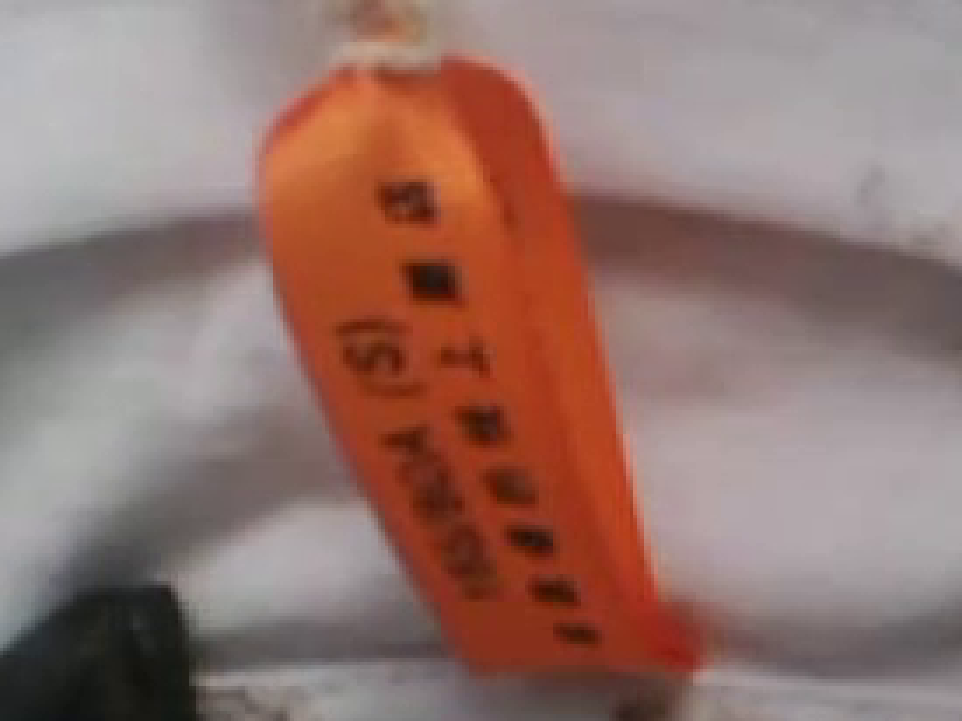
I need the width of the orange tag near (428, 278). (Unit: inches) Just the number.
0.7

